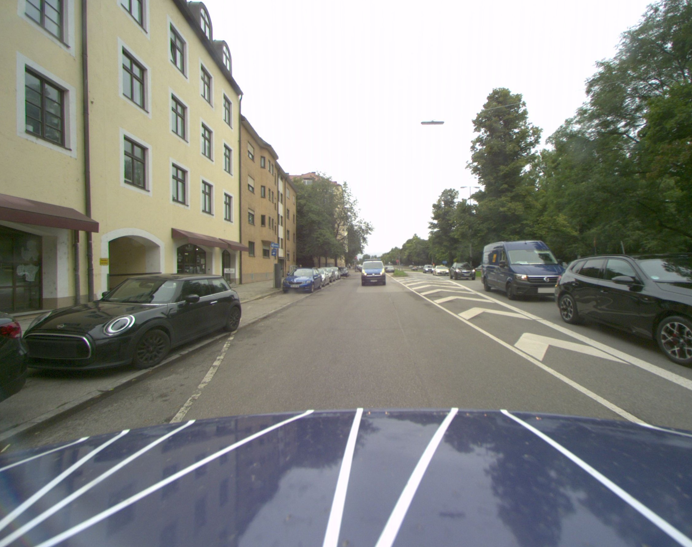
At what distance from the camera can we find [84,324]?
14.6 ft

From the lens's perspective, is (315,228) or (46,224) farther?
(315,228)

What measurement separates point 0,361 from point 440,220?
53.2 meters

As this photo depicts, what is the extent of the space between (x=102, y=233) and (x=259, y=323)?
6665 millimetres

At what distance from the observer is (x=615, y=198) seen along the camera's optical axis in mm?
13644

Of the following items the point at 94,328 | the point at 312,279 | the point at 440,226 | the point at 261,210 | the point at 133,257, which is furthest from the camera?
the point at 440,226

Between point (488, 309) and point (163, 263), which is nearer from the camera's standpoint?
point (488, 309)

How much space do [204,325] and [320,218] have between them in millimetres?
34860

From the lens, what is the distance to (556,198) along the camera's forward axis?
16.3m

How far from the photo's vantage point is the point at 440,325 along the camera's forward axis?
744 cm

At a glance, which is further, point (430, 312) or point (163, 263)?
point (163, 263)

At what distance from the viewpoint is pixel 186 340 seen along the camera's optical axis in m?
5.44

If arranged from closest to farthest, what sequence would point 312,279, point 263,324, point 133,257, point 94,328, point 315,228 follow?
point 94,328
point 263,324
point 133,257
point 312,279
point 315,228

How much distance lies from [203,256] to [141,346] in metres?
14.5

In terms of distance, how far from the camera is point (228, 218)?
2059 cm

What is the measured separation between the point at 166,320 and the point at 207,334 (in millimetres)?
1158

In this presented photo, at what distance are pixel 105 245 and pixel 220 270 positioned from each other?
8.42 metres

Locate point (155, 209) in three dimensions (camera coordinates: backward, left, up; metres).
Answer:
(-12.86, 8.35, 2.84)

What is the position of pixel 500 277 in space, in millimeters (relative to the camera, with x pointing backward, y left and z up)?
(-12209, -6980, -178)

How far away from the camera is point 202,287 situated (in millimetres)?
6284

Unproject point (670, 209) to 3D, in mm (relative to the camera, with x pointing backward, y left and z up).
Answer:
(-13307, -16572, 3241)

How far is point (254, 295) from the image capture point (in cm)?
1511

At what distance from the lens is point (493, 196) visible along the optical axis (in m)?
32.1
